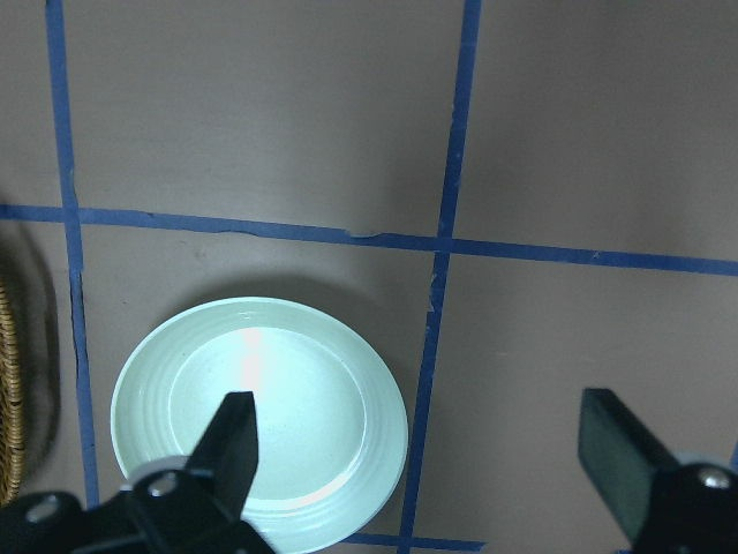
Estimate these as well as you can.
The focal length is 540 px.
- From the camera, how far is point column 148, row 500? No need to be exact.
- 95 mm
- How far back from the lens is point column 341, row 436? No need to be exact.
- 381 mm
- From this vantage point, how far off is point column 526, row 480? No need to be exact.
- 400 mm
- Give me the range from the camera to point column 557, row 334. No need to be exact.
- 366 mm
